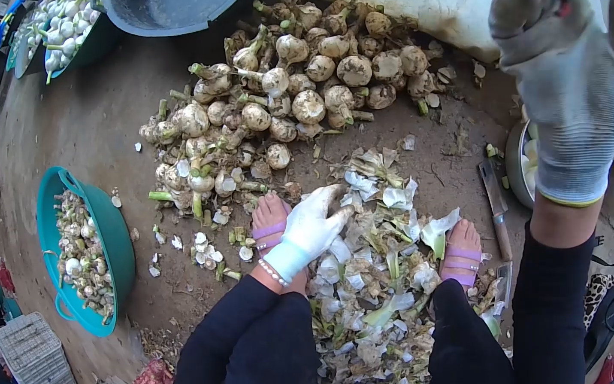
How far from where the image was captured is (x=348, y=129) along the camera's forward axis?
525 millimetres

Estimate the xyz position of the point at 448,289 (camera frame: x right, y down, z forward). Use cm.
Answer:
(25.3, 17.8, 40.3)

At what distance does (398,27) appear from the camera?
1.356 feet

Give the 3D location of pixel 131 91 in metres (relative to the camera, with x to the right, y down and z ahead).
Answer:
(-0.540, -0.302, 0.633)

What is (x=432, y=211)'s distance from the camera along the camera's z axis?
511mm

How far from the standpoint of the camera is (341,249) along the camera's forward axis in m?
0.51

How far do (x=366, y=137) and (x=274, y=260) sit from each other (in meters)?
0.31

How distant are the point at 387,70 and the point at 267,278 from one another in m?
0.39

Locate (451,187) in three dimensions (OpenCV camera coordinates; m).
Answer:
(0.303, -0.009, 0.498)

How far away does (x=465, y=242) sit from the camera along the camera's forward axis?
468 mm

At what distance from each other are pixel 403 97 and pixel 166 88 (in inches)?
24.87

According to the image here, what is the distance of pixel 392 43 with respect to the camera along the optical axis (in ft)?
1.42

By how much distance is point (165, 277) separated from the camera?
2.226 ft

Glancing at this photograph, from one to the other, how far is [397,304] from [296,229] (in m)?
0.32

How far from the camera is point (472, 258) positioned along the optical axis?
0.46 meters

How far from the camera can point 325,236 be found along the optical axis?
1.184 ft

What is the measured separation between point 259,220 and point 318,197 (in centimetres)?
19.1

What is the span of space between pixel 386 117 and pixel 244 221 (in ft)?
1.27
